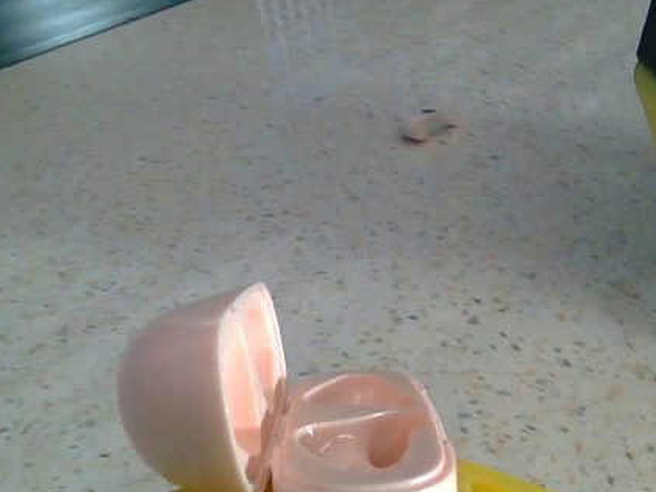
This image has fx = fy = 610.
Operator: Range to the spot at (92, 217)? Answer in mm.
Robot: 306 mm
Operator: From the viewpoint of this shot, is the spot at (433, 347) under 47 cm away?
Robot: yes
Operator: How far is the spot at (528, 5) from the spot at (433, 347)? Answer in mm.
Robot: 350 mm
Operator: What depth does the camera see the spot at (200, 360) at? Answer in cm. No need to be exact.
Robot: 6 cm
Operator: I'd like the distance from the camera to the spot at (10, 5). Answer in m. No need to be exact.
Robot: 0.51 m
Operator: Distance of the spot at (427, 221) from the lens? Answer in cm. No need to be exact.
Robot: 26 cm
